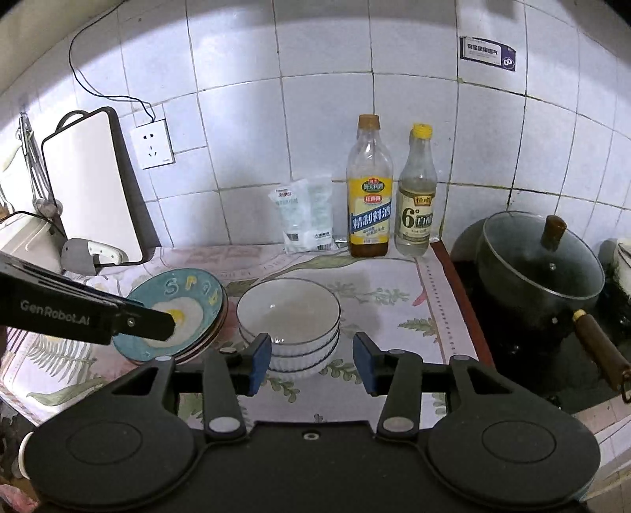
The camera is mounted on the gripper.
To fit around the oil bottle at (x=369, y=170), the fingers should spread 74mm.
From the lens, the teal plate at (x=191, y=294) is about 464mm away.
